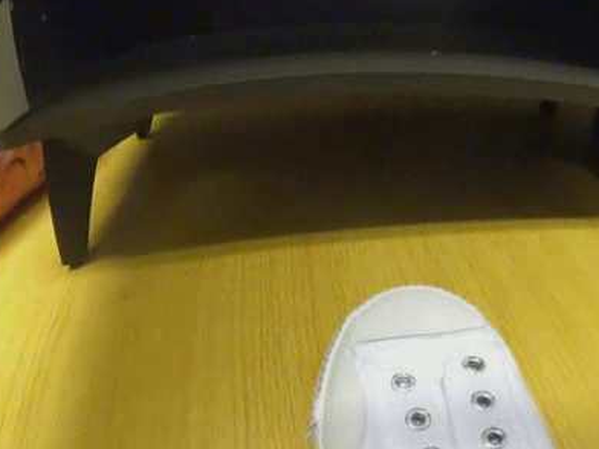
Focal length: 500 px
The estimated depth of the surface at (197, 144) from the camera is 45cm.
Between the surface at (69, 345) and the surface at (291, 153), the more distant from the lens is the surface at (291, 153).
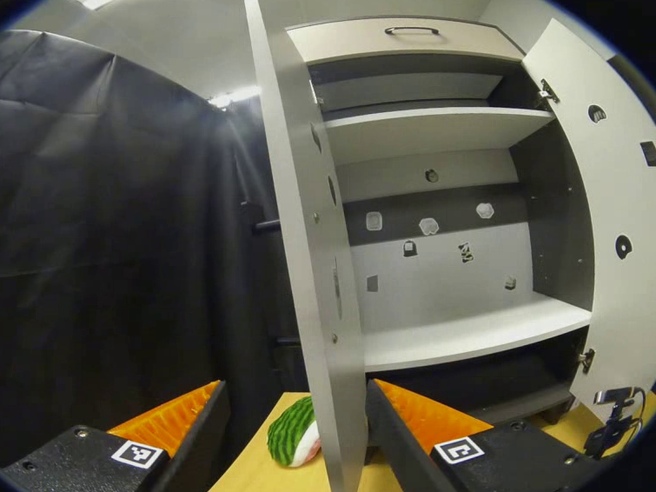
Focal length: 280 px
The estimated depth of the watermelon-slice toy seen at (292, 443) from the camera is 50cm.
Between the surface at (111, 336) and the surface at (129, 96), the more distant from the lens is the surface at (129, 96).
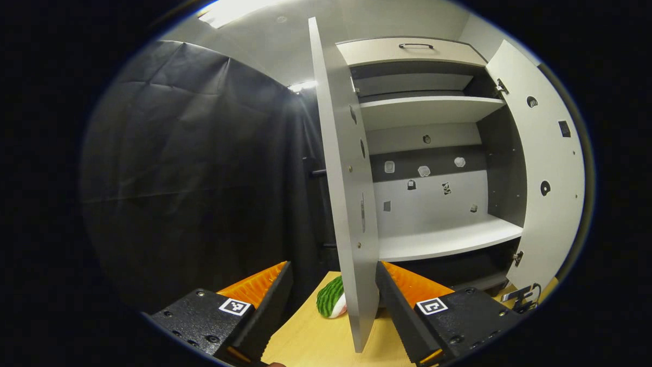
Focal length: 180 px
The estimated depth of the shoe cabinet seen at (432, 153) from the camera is 47cm.
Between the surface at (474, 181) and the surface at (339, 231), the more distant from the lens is the surface at (474, 181).
